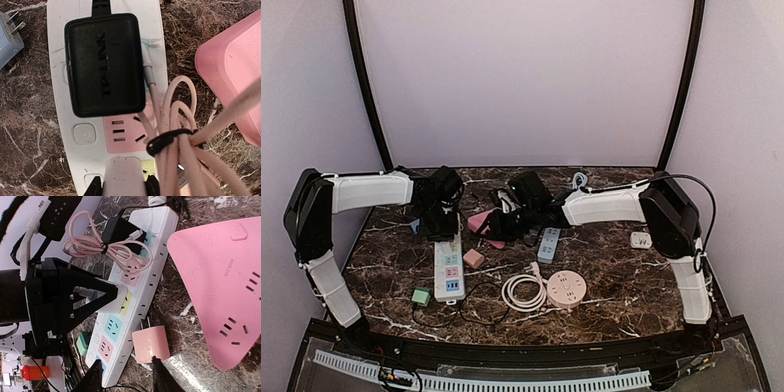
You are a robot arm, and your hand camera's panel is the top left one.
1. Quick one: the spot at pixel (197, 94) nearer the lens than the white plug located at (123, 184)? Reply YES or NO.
NO
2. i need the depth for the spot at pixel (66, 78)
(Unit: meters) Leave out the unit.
0.099
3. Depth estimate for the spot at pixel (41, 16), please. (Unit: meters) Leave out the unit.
0.115
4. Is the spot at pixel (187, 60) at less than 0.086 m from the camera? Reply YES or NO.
NO
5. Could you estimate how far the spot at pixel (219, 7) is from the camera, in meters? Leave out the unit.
0.126
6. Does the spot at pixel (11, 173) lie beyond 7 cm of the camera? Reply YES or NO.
YES
